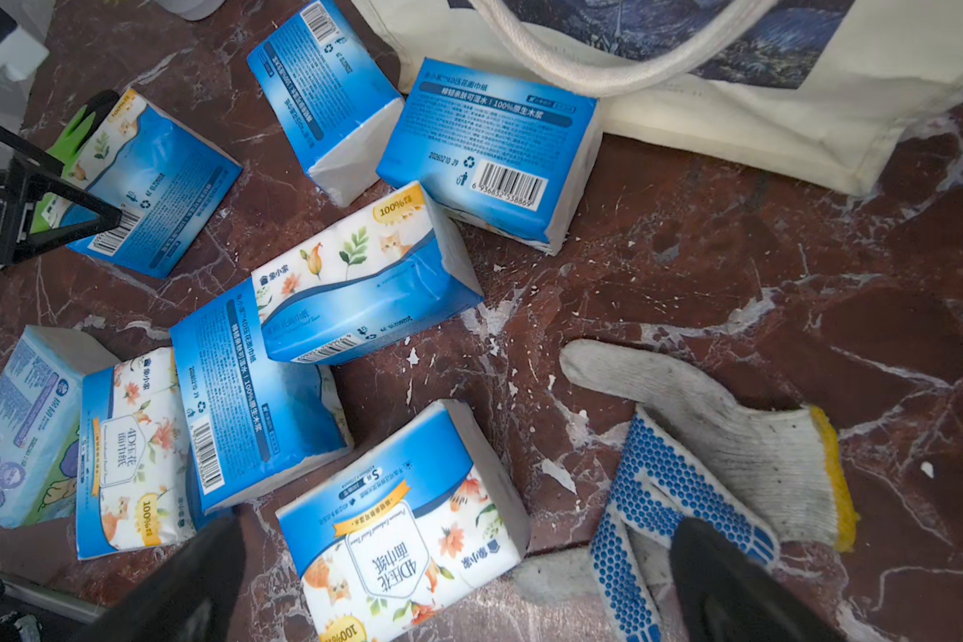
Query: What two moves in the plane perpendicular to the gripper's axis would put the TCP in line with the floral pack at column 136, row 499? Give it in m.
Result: left: 0.228 m, down: 0.175 m
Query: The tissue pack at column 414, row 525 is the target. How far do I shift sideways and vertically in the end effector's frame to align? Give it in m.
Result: left: 0.024 m, down: 0.134 m
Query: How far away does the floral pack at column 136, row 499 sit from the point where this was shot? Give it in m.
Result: 0.308 m
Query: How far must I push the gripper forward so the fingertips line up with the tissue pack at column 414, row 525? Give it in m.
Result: 0.101 m
